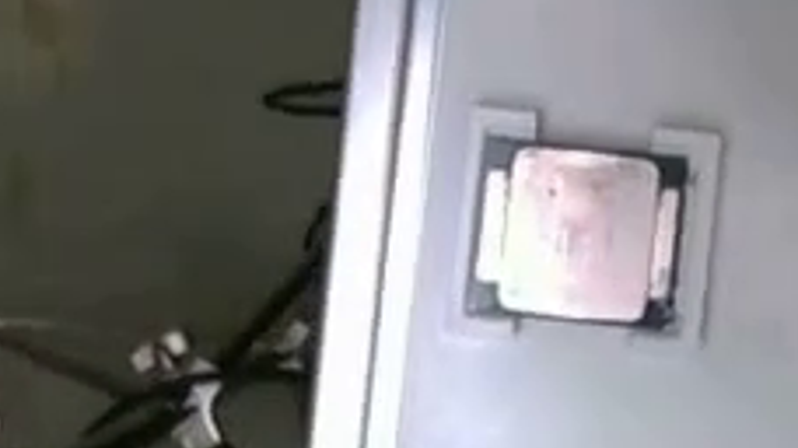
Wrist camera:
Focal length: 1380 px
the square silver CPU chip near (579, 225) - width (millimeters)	51
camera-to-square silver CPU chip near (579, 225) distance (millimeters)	349
